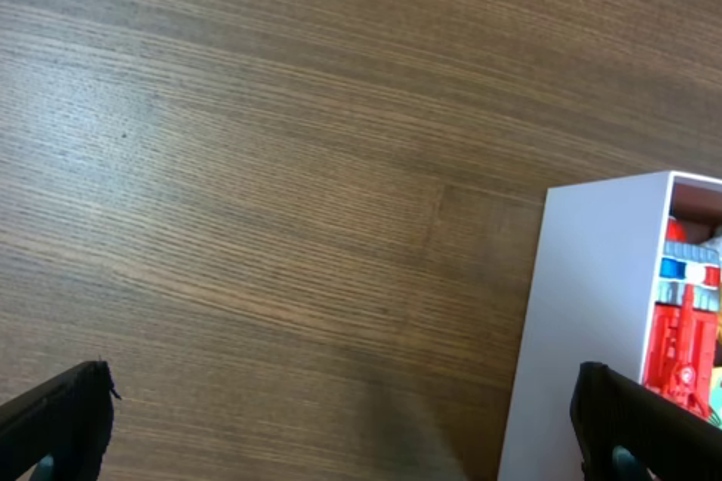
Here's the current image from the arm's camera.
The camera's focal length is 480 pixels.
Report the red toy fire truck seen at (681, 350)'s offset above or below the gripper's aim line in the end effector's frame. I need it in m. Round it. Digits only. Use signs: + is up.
-0.07
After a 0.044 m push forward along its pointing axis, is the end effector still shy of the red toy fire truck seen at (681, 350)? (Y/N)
Y
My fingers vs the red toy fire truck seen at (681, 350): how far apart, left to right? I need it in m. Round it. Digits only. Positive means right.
+0.15
